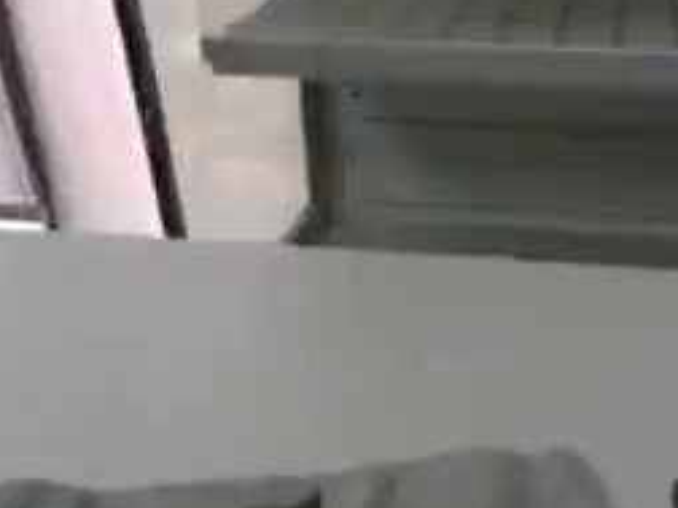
Need the closer of pixel [100, 353] and pixel [630, 176] to the camera.
=> pixel [100, 353]
How far away from the viewer does pixel [552, 501] sit (m)? Digits only.
=> 0.247
What's the distance from my viewpoint to pixel [299, 111] (m)? Digits only.
=> 1.340
How far is pixel [246, 420] from where the picture was taken (m)? Digits only.
=> 0.297
Which is at a greater distance from the camera, pixel [178, 52] or pixel [92, 162]?
=> pixel [92, 162]
